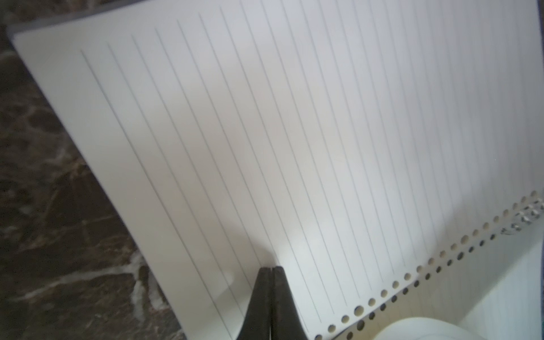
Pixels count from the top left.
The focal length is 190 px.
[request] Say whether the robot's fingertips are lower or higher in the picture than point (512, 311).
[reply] higher
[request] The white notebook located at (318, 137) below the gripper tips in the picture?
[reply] no
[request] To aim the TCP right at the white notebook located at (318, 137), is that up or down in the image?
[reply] up
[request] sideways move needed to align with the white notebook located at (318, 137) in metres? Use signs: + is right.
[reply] 0.024
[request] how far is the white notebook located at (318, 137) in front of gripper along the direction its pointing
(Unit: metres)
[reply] 0.029
